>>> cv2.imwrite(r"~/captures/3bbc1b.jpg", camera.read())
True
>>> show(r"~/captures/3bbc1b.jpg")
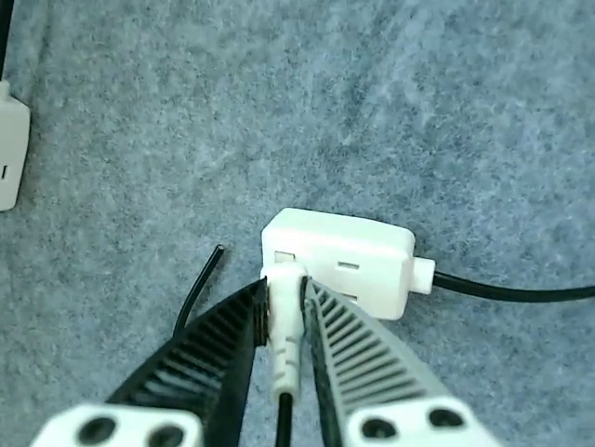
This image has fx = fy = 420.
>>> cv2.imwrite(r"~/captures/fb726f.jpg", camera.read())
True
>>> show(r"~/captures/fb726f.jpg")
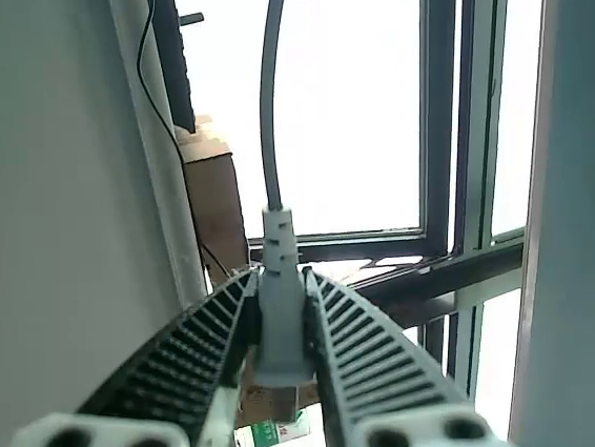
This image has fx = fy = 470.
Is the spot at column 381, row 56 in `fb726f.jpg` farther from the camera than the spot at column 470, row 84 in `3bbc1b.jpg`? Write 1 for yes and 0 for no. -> 1
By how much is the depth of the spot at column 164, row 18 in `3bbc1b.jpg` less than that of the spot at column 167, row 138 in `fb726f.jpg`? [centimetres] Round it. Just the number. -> 27
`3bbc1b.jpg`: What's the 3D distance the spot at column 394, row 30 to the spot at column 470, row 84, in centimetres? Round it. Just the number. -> 3
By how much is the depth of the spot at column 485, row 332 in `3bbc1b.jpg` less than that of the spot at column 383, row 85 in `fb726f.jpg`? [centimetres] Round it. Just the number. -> 73
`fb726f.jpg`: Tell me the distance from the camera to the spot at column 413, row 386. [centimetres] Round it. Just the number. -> 9
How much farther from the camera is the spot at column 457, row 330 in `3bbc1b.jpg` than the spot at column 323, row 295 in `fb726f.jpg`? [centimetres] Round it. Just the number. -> 4
